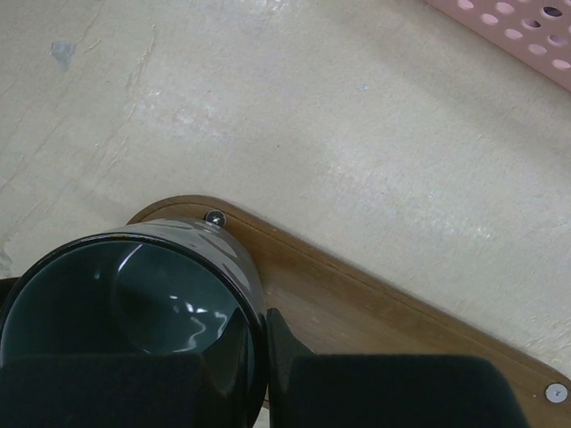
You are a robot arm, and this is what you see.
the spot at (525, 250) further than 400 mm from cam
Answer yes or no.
No
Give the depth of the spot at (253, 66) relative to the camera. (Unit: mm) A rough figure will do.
Roughly 235 mm
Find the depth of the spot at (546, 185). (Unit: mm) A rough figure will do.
Roughly 239 mm
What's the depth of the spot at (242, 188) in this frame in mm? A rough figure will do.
Roughly 244 mm
